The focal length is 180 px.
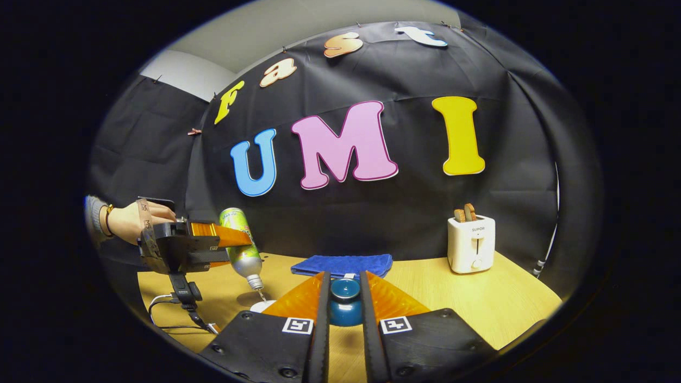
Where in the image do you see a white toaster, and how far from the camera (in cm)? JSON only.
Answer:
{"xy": [472, 243], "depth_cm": 33.4}

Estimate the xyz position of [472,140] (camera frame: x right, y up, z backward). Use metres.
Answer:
(0.435, 0.199, -0.439)

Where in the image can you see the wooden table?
[484, 301]

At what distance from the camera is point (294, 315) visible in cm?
7.0

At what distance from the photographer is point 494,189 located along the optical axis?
0.432m

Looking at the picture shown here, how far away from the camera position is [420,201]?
1.852ft

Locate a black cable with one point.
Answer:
(168, 328)

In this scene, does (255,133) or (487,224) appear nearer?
(487,224)

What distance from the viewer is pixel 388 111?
0.566 meters

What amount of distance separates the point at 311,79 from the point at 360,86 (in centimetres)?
29.1

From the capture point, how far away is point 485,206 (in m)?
0.455

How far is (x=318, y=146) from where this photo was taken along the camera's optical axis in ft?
2.276

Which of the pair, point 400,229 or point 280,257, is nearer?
point 400,229

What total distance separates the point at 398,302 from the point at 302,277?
22.81 inches

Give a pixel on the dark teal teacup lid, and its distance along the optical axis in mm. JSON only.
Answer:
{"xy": [346, 288], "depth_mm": 107}

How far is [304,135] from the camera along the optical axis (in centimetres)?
72.0

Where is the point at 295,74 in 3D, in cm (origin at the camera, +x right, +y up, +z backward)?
(-25.8, 76.3, -76.3)

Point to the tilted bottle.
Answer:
(242, 251)

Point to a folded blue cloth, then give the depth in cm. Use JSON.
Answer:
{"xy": [343, 263], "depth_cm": 63.0}

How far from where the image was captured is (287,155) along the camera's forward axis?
0.764 metres

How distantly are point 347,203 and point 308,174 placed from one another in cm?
21.6

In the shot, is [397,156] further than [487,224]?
Yes

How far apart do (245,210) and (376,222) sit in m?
0.714
